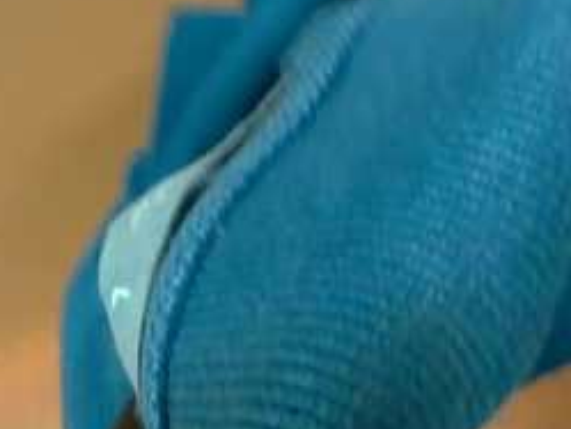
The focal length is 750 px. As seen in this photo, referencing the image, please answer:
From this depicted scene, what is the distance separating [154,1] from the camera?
1.088 feet

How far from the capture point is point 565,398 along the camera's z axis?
39.8 cm

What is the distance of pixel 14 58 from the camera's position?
13.21 inches

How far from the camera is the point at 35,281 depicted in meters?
0.507

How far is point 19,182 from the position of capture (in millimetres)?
414

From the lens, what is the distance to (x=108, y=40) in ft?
1.129
